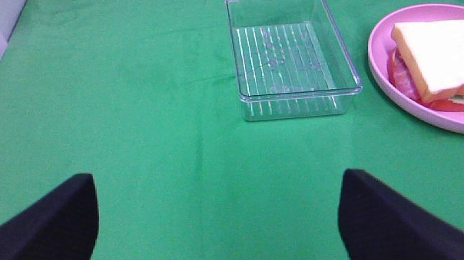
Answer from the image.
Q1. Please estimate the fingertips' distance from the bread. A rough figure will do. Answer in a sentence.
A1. The gap is 41 cm.

